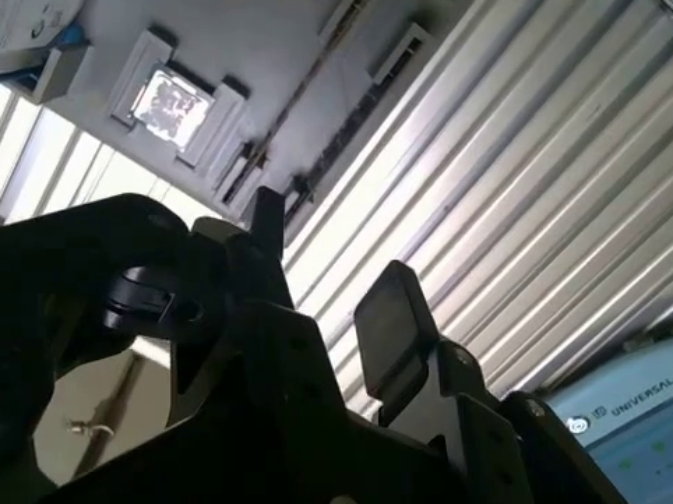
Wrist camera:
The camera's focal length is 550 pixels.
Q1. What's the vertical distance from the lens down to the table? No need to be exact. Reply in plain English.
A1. It's 326 millimeters up.

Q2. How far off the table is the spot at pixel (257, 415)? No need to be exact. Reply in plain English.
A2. Its height is 265 millimeters.

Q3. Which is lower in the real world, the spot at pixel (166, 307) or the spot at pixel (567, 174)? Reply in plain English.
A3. The spot at pixel (567, 174) is lower.

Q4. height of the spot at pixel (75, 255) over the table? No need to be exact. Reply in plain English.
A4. Its height is 246 millimeters.

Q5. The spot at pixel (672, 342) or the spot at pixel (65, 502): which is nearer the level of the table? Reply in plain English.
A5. It's the spot at pixel (672, 342).

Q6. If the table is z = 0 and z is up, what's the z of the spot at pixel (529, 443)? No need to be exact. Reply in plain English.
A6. It's 252 millimeters up.

